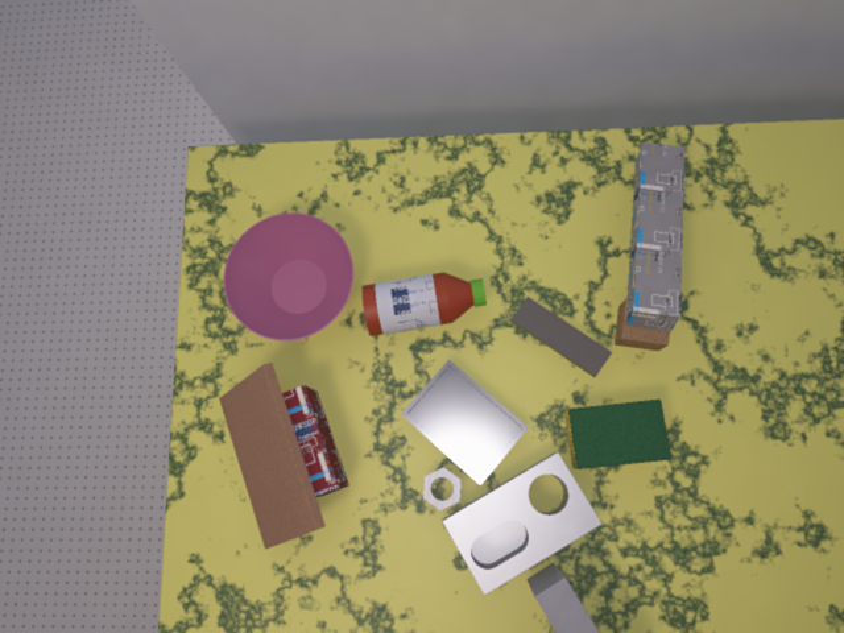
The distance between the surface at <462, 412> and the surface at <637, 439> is 18.5 cm.
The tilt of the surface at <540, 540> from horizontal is 0°.
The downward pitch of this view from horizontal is 77°.
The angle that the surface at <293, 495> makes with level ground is 45°.
